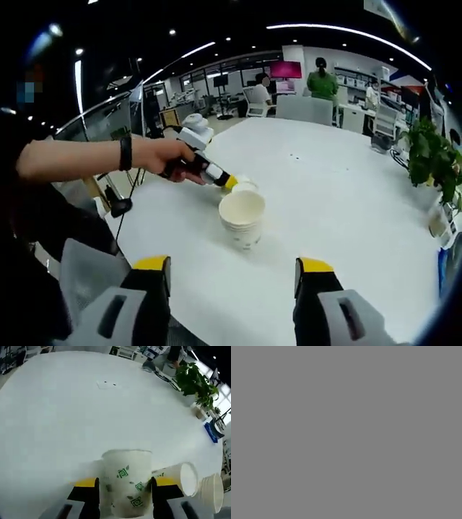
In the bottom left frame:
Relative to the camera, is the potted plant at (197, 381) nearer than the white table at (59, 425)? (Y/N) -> N
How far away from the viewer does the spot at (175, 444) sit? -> about 26.3 centimetres
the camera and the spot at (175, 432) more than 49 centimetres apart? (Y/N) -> N
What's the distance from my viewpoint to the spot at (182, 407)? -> about 48.5 centimetres
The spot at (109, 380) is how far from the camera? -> about 35.3 centimetres
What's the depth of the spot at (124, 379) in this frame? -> about 40.6 centimetres
